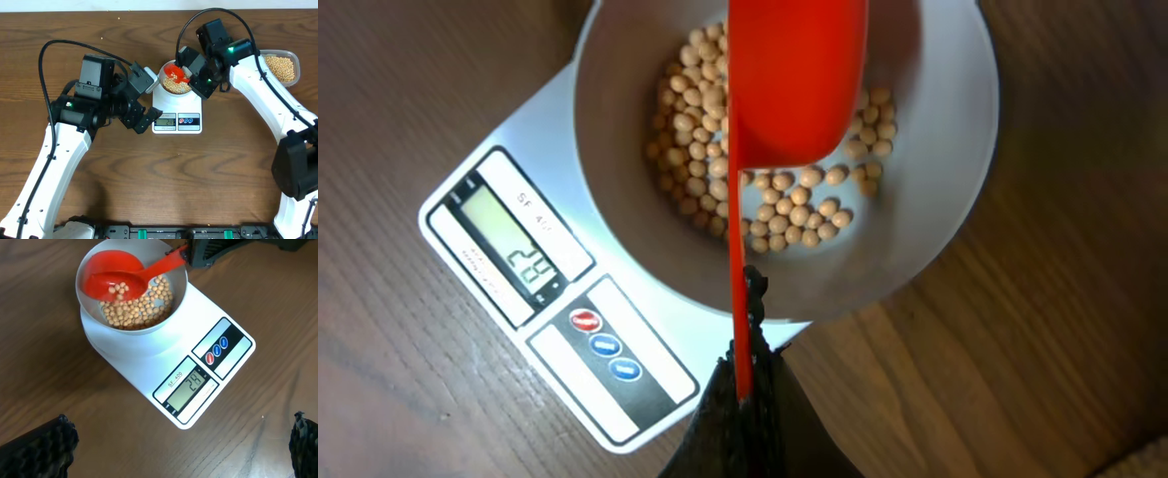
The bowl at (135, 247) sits 270 millimeters from the camera.
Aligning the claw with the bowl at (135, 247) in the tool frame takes 56 millimeters left and 61 millimeters up.
